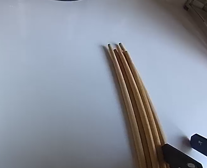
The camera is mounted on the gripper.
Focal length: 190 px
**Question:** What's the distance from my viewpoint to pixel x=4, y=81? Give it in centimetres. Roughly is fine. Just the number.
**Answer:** 18

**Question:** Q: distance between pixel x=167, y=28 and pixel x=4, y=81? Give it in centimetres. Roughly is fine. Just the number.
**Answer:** 31

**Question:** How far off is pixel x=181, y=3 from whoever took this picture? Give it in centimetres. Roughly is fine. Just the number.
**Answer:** 47

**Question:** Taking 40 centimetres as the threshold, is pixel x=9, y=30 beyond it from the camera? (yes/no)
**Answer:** No

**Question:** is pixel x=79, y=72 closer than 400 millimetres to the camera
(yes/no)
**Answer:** Yes

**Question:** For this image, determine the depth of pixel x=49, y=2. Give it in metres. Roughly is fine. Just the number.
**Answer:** 0.28

